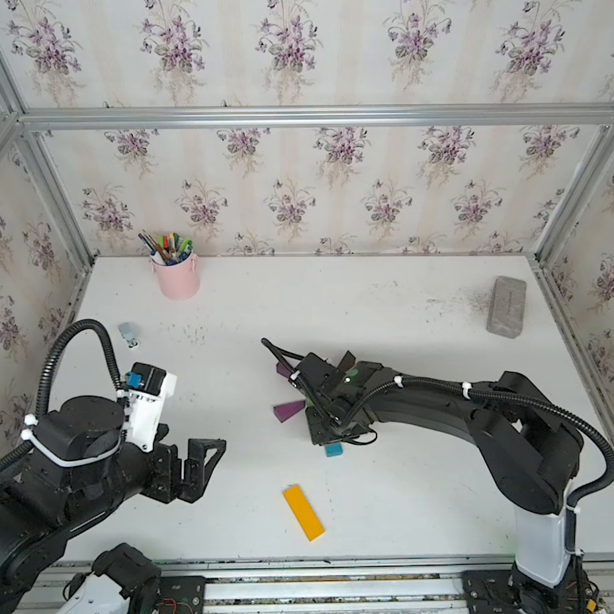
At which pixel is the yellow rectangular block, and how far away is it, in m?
(309, 525), 0.820 m
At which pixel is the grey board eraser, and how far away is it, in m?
(507, 300), 1.104 m
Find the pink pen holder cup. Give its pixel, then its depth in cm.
(177, 287), 112.9 cm
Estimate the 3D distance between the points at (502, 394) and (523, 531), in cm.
19.5
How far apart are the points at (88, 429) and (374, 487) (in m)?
0.584
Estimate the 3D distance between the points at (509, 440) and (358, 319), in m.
0.626
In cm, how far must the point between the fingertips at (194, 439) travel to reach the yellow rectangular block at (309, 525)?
31.5
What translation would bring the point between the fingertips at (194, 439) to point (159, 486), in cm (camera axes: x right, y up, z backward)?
-1.6, -2.3, 10.0
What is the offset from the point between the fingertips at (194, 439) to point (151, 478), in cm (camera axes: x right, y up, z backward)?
-2.4, -1.4, 10.1
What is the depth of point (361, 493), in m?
0.854
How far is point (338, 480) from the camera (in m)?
0.867
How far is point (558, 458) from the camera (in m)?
0.505
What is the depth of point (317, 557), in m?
0.799
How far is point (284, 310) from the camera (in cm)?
111.7
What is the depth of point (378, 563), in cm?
79.9
